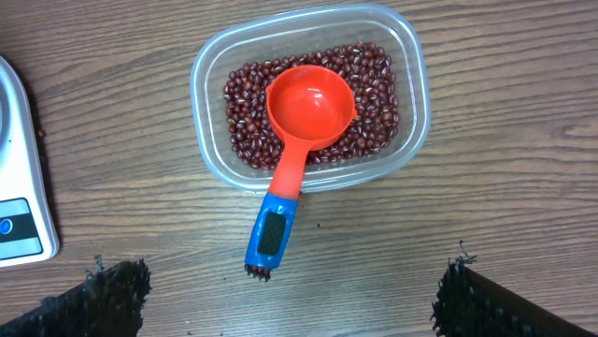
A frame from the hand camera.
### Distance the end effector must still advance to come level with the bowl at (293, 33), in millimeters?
The bowl at (293, 33) is 162mm ahead.

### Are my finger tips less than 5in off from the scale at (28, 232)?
Nope

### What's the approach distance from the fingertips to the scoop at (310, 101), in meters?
0.170m from the fingertips.

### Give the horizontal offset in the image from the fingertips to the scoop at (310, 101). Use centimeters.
1.0cm to the right, approximately.

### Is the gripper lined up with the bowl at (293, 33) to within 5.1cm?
Nope

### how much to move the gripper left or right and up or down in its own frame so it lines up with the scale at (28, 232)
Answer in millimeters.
Move the gripper 250mm to the left and 100mm down.

